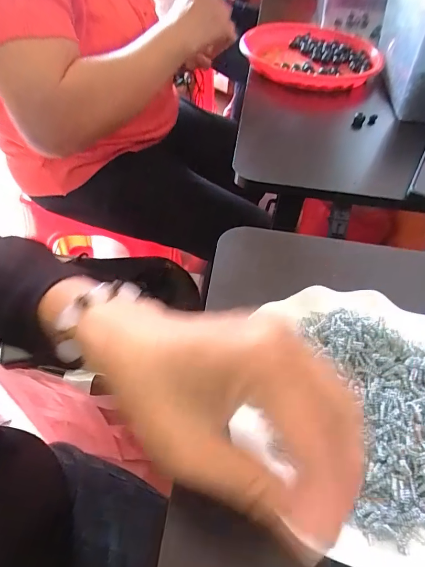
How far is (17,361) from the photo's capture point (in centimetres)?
57.4

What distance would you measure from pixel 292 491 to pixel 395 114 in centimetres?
59.7

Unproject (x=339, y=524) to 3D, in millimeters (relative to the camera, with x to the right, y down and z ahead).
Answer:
(49, 92, 146)

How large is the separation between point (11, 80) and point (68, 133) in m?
0.097

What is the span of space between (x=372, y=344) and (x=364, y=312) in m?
0.030

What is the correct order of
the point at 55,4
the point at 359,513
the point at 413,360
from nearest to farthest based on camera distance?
the point at 359,513 < the point at 413,360 < the point at 55,4

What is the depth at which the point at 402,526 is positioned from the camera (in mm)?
210

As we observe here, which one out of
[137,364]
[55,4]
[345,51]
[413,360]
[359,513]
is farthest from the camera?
[345,51]

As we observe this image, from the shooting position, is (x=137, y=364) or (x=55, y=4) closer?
(x=137, y=364)

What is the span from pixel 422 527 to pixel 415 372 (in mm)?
94

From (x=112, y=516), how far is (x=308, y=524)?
33.6cm

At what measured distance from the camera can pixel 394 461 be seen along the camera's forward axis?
0.231 m

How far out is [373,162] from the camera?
65.5 cm

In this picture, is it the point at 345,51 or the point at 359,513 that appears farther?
the point at 345,51

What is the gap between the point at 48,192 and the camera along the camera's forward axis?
2.352 ft

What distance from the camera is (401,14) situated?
0.709 meters

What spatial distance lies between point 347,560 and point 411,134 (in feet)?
1.939

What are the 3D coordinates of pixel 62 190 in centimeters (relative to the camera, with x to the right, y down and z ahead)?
(-28.0, -17.3, 71.1)

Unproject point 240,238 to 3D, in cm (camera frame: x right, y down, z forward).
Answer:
(2.9, -4.7, 39.9)

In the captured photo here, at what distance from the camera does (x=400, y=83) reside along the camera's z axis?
560 mm

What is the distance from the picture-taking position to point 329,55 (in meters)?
0.679

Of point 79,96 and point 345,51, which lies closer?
point 79,96

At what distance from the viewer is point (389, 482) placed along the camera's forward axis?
223mm
